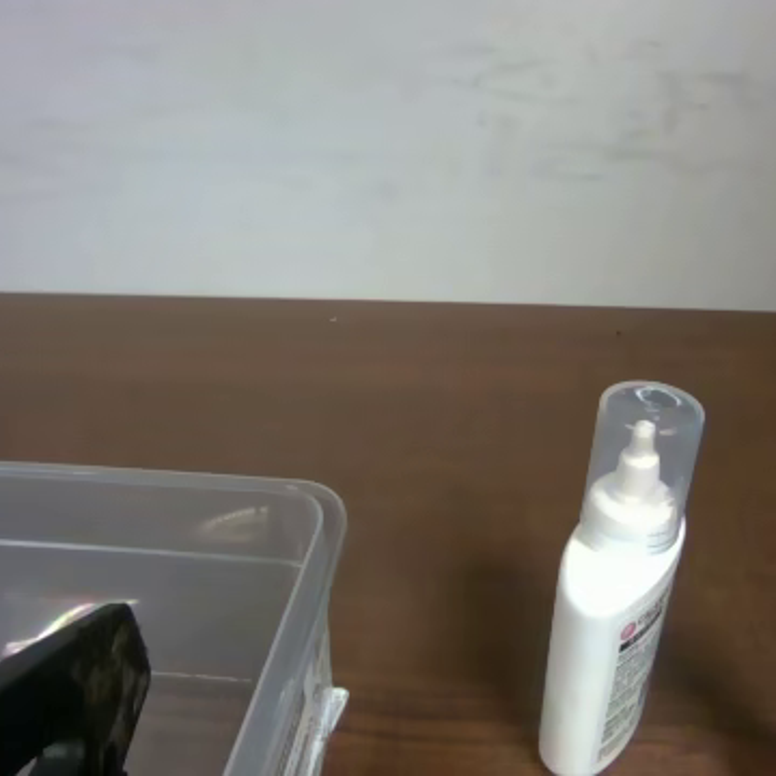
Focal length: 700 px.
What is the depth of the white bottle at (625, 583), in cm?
21.6
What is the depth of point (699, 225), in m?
0.59
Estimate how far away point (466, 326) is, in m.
0.58
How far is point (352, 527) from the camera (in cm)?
36.7
